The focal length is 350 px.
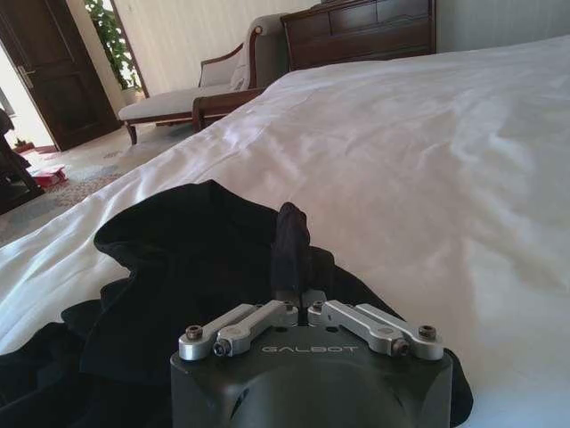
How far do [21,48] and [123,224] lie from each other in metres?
4.767

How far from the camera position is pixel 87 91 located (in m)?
4.436

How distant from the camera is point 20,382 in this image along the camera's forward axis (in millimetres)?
247

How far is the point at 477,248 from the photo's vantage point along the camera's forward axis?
0.333 meters

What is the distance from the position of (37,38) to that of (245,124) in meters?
4.388

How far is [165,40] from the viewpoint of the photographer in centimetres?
382.4

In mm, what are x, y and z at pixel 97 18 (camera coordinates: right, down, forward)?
(-2339, -2534, 4421)

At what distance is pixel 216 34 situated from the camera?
11.695ft

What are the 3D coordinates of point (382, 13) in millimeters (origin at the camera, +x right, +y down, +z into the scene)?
(739, -1470, 2511)

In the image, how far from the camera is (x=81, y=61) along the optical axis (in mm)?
4348

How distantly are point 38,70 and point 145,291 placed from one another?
4.854 metres

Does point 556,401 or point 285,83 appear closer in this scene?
point 556,401

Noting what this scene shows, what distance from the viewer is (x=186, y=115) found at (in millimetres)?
3349

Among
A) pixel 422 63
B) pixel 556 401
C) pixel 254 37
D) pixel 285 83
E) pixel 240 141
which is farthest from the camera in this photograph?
pixel 254 37

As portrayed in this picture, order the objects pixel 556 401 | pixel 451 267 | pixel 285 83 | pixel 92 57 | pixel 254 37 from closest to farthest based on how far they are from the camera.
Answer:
pixel 556 401, pixel 451 267, pixel 285 83, pixel 254 37, pixel 92 57

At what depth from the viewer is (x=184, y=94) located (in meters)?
3.504

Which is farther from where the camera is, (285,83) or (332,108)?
(285,83)

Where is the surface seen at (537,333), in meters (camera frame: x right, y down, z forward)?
(0.176, 0.081, 0.237)

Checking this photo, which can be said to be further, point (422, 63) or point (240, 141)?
point (422, 63)

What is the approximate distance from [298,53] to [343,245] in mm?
2866

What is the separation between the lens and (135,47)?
4.006m

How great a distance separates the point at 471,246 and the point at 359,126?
1.329 feet

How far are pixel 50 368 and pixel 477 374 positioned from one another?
0.970ft
